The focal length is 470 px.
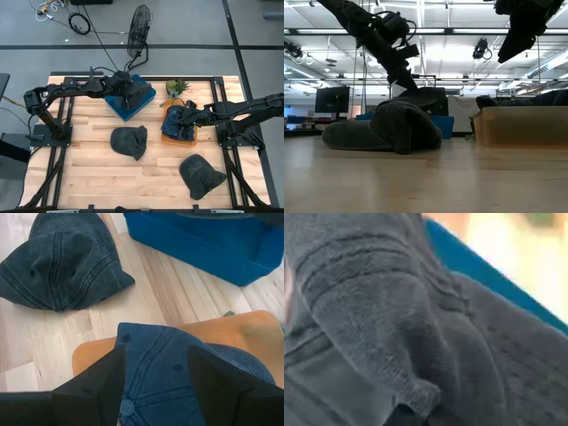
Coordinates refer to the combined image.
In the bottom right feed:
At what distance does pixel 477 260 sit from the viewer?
0.210m

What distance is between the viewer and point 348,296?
0.385 ft

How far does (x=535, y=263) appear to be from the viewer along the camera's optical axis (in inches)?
10.48

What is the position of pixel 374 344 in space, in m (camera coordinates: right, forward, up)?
(-0.013, 0.113, -0.006)

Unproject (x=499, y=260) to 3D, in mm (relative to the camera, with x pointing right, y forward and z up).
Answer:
(41, 275, 33)

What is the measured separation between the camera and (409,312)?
11.6 centimetres

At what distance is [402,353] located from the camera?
0.112 metres

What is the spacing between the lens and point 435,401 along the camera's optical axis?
4.18 inches

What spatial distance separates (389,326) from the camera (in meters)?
0.114

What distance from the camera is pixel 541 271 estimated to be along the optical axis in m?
0.263

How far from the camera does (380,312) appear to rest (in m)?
0.115
